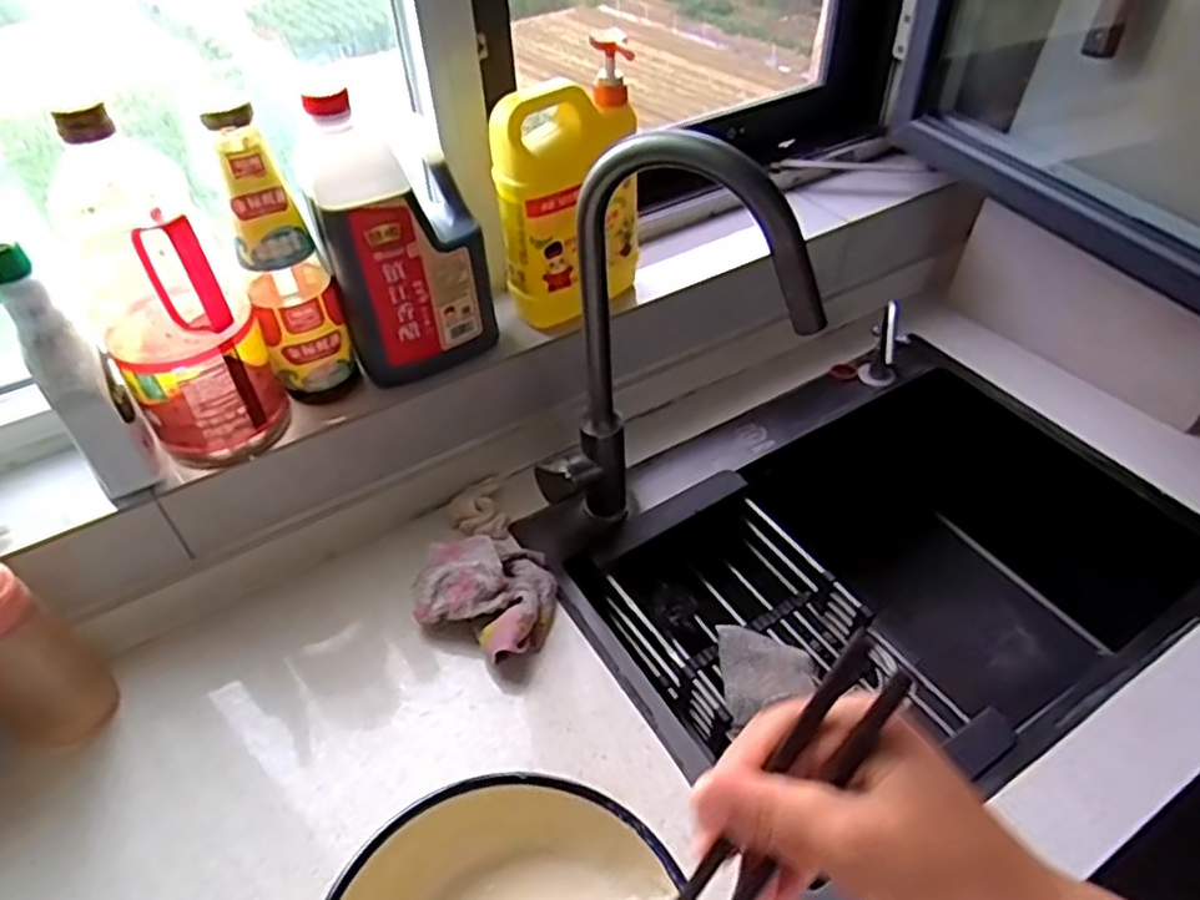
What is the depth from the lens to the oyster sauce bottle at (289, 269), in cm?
71.1
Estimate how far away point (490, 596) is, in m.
0.742
